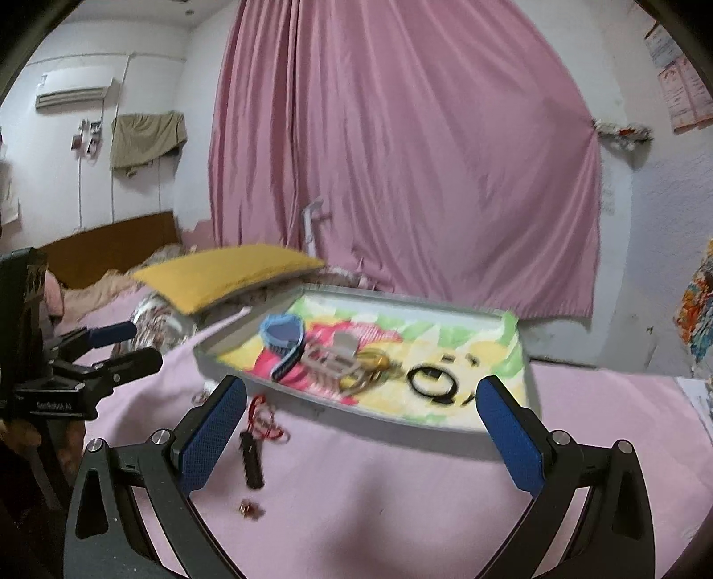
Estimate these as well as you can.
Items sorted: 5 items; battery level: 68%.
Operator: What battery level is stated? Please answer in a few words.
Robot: 68%.
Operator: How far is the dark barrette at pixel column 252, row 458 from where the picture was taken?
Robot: About 0.182 meters.
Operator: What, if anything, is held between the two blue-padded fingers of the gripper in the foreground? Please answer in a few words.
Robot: Nothing; it is empty.
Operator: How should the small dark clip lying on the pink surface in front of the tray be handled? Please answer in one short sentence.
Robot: Grasp it gently across its narrow width and lift it straight up.
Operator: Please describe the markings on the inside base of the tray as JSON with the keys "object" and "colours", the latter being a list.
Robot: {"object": "tray", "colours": ["yellow", "green", "pink", "white"]}
